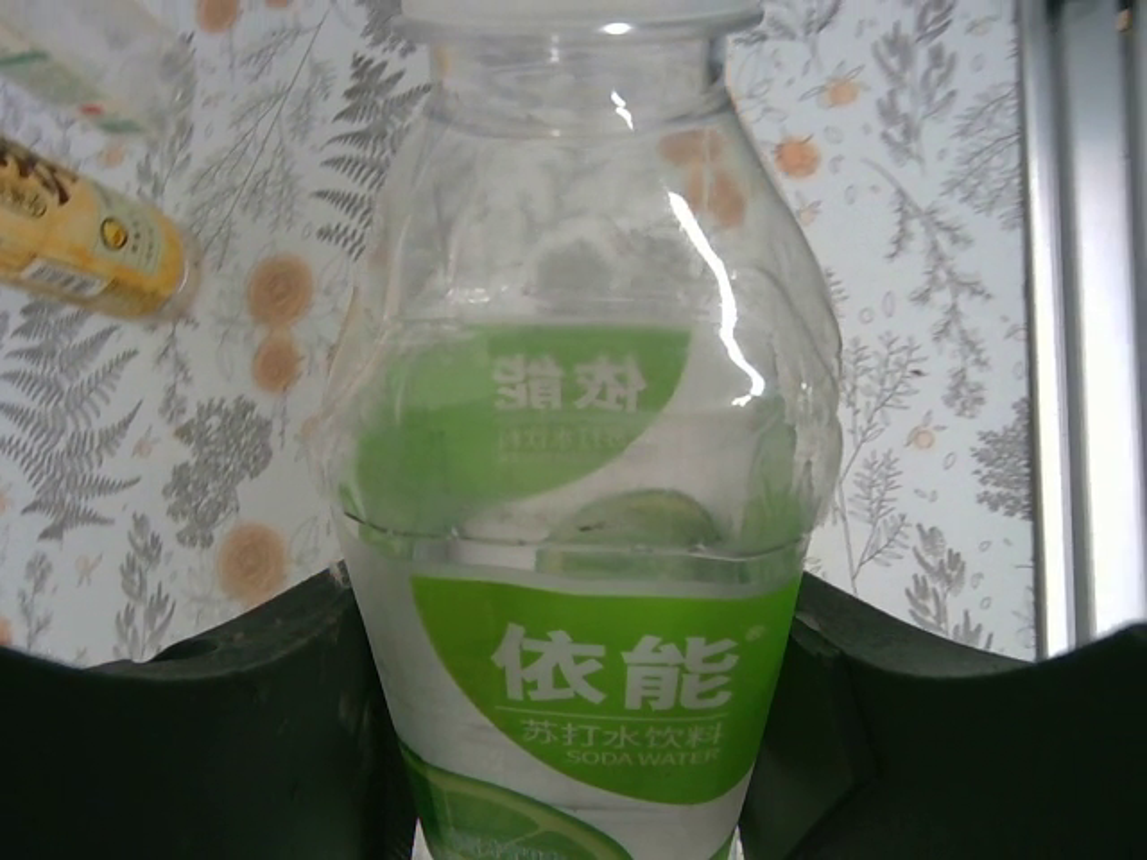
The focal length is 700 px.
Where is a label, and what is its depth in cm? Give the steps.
Location: (90, 246)
Edges: (52, 295), (103, 187)
Size in pixels = sqrt((103 - 52)^2 + (295 - 187)^2) = 119 px
Actual size: about 5.6 cm
Depth = focal length * actual size / size in pixels = 700 * 5.6 / 119 = 32.9 cm
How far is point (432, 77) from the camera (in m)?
0.37
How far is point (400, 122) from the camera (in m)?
0.38
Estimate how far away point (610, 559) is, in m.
0.07
